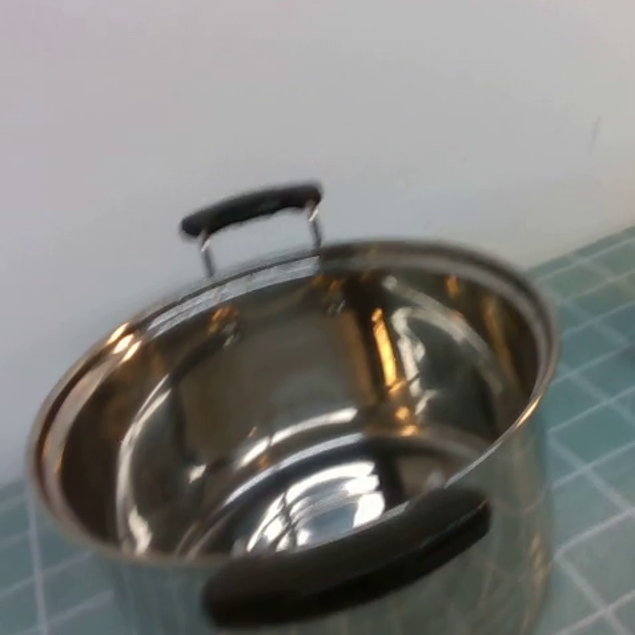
the black pot handle at pixel column 280, row 589 aperture needed	0.8 inches
length (the black pot handle at pixel column 280, row 589)	3.4 inches
viewer distance to the black pot handle at pixel column 280, row 589	9.0 inches
